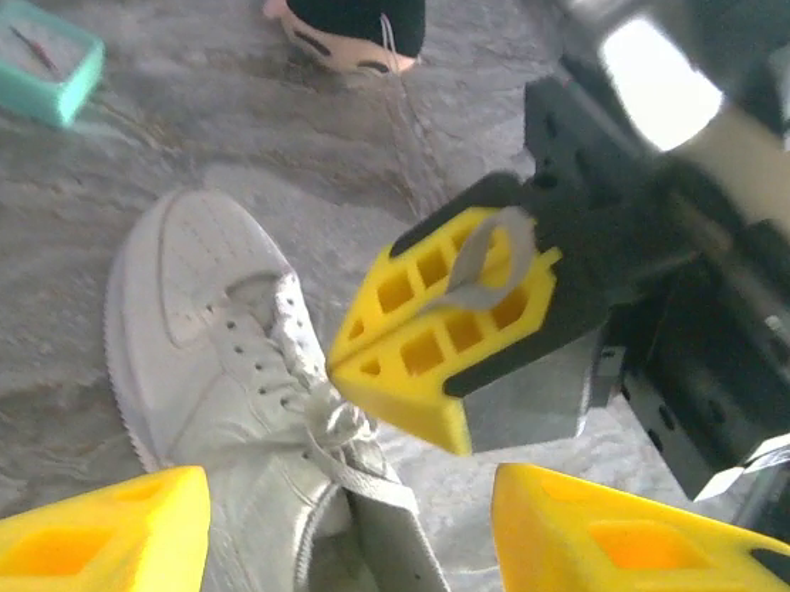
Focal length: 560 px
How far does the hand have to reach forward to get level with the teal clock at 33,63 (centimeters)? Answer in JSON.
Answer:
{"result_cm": 28.4}
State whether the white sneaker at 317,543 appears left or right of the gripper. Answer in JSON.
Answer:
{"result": "left"}
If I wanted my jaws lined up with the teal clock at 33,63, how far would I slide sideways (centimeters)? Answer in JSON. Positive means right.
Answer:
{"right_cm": -18.9}
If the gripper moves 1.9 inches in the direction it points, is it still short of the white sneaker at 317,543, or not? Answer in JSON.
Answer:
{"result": true}
